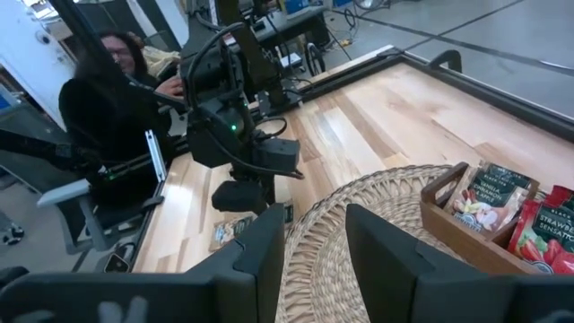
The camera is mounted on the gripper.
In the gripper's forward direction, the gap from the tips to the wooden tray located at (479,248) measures 14.4 centimeters.
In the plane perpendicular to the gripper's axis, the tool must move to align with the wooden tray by 18.0 centimeters to the right and 12.4 centimeters down.
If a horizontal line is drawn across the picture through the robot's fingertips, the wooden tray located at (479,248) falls below it.
